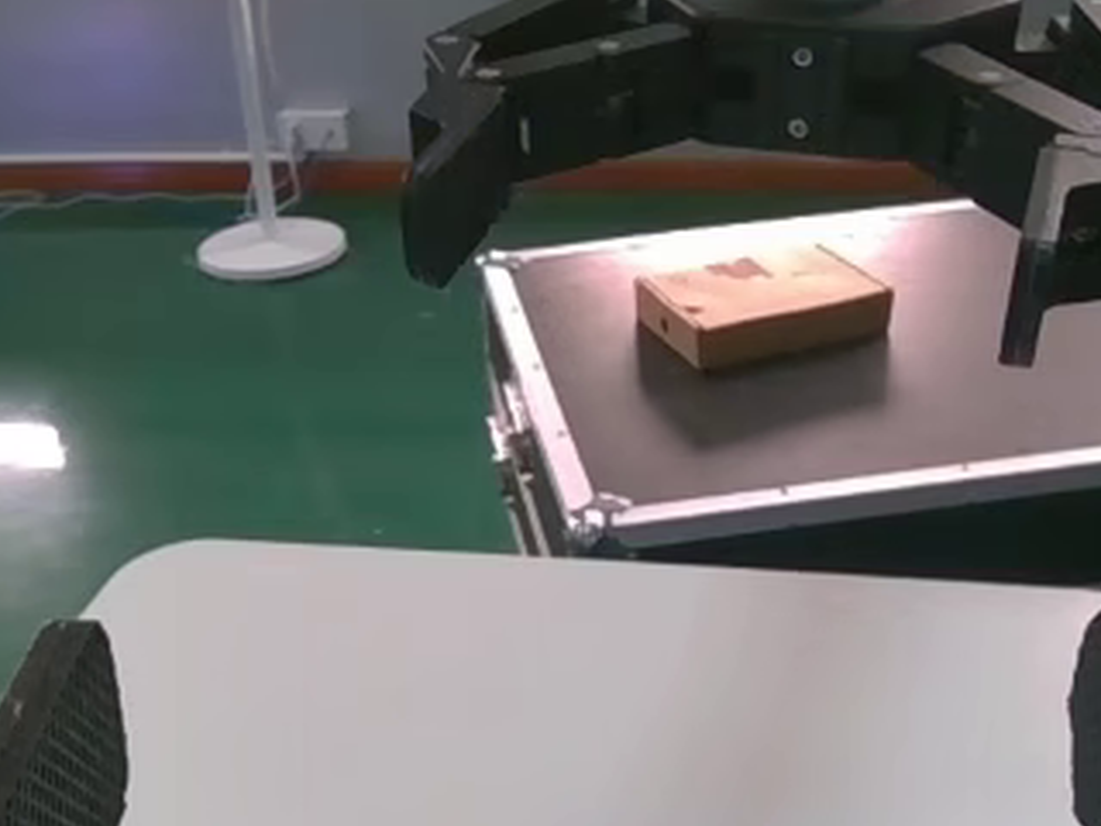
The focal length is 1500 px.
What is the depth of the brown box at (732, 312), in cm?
168.4
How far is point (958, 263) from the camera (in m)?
1.806
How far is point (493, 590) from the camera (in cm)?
83.2
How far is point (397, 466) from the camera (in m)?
2.696
